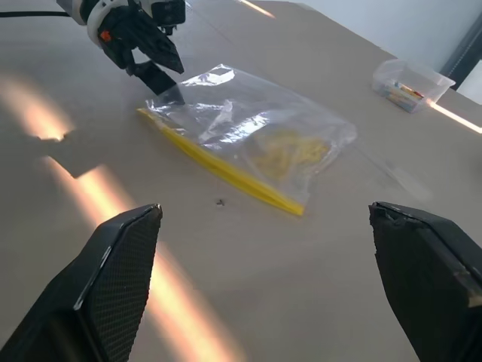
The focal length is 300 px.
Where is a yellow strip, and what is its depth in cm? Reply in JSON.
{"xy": [239, 179], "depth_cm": 28.5}
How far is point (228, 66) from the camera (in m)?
0.449
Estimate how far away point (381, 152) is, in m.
0.380
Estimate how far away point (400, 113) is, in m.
0.476
